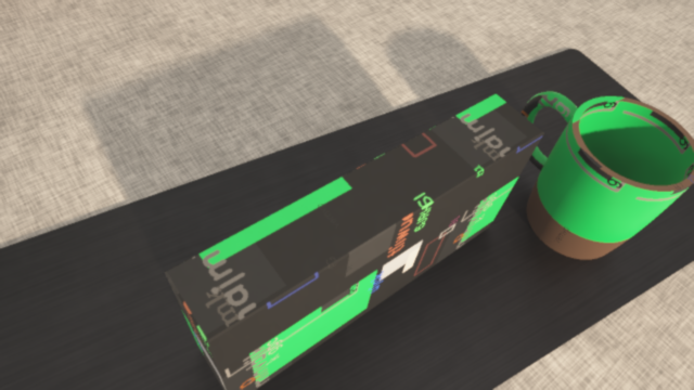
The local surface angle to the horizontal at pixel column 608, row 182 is 89°.
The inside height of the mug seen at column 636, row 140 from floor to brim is 77 mm.
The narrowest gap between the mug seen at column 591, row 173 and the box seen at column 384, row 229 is 26 mm.
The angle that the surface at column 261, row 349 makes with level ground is 90°.
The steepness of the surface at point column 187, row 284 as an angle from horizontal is 0°.
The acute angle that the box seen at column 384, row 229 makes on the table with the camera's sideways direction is 37°.
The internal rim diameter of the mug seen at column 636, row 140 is 66 mm.
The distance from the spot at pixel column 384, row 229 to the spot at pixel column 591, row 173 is 136 mm.
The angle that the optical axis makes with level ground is 54°.
